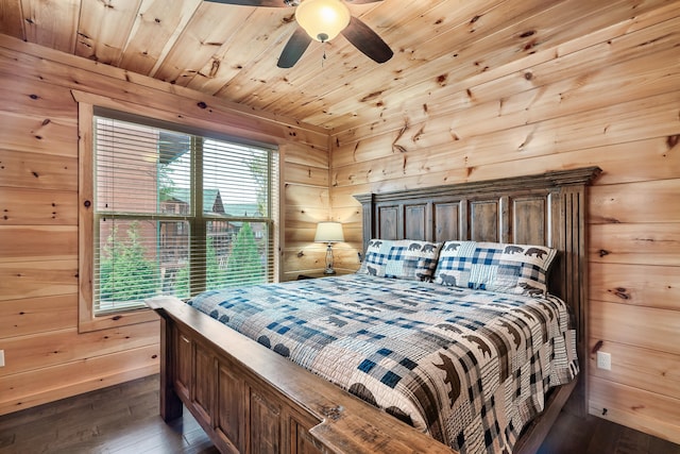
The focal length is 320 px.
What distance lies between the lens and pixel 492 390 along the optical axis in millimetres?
1154

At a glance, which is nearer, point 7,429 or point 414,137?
point 7,429

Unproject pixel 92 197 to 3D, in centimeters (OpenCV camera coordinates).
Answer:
(-184, -22, 236)

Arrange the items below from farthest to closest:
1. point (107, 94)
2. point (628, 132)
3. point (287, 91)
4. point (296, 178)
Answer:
point (296, 178)
point (287, 91)
point (107, 94)
point (628, 132)

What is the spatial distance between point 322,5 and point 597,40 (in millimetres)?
1867

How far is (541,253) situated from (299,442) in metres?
1.92

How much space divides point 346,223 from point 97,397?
267 centimetres

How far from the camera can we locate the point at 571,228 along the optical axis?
213 cm

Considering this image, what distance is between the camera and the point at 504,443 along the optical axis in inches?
45.3

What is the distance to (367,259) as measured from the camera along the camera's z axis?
298 cm

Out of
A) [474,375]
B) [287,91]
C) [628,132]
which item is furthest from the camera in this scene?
[287,91]

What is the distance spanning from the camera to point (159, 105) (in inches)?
105

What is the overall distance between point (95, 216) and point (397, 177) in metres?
2.64

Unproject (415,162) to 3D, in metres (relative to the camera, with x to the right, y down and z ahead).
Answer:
(0.75, -0.64, 3.12)

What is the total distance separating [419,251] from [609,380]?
57.8 inches

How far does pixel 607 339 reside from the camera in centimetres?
206

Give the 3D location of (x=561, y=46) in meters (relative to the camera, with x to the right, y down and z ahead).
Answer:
(1.54, -1.26, 2.20)

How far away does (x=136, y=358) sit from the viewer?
253 cm

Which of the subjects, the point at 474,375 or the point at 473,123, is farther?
the point at 473,123

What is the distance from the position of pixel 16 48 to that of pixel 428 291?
3186mm

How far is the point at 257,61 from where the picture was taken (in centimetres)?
239

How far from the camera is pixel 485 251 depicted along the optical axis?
7.50ft

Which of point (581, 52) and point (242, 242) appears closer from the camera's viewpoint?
point (581, 52)
